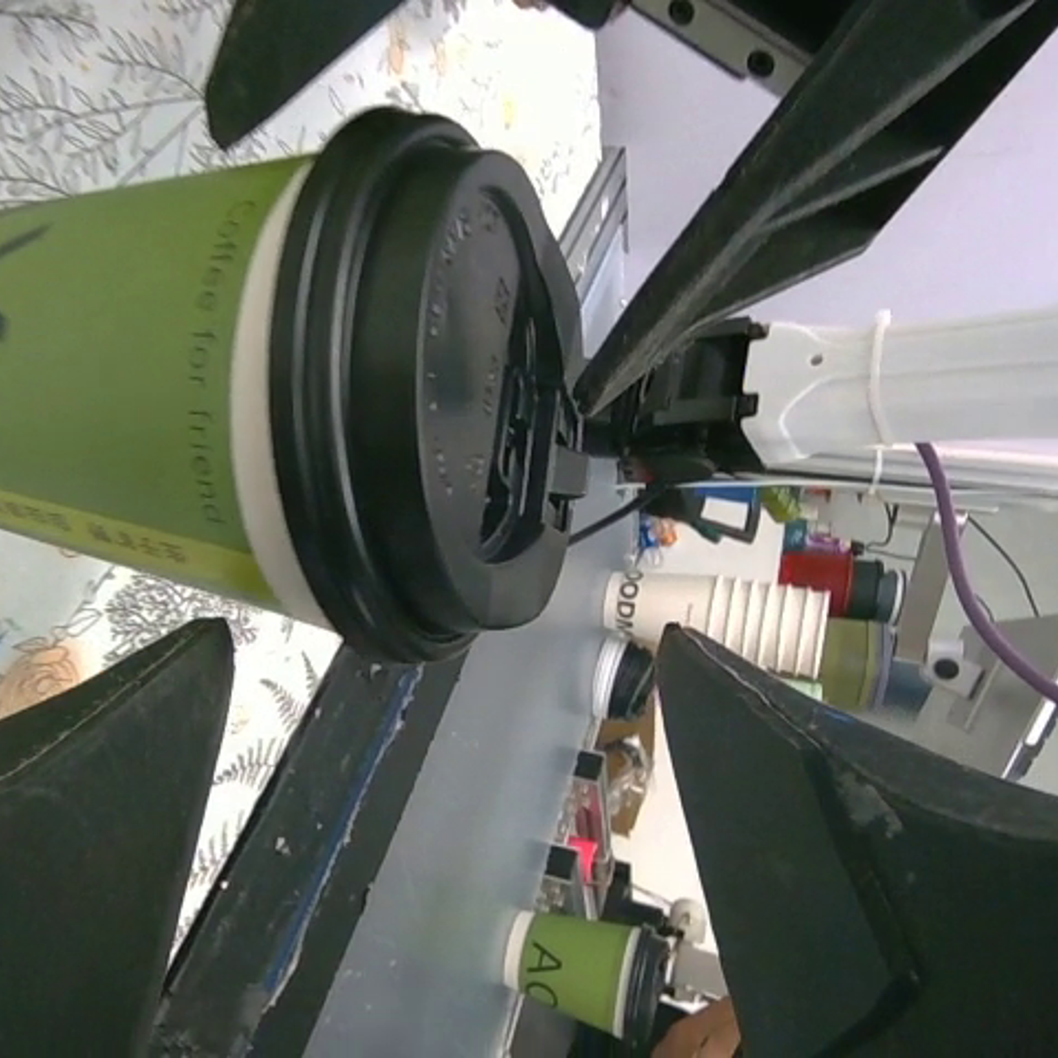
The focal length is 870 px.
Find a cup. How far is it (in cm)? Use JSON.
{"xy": [265, 384], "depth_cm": 11.2}
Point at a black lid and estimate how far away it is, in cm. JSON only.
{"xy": [428, 314], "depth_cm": 11.1}
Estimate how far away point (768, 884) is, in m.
0.10
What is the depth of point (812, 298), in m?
0.75
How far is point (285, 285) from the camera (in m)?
0.11
